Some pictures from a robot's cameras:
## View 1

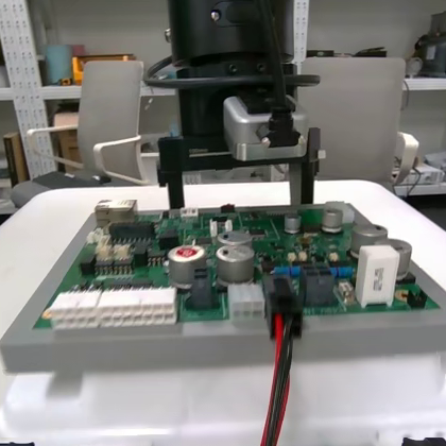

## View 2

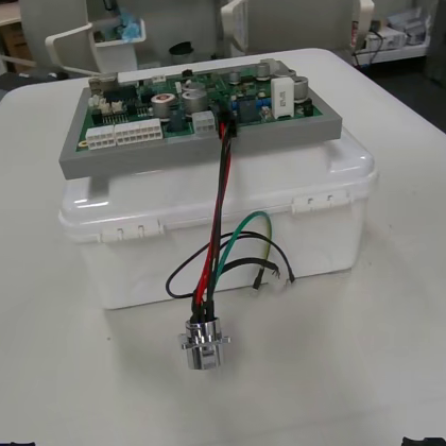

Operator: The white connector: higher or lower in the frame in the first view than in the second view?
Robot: lower
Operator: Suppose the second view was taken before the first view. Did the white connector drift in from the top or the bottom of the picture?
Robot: the top
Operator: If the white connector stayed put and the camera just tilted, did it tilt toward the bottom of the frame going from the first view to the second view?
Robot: yes
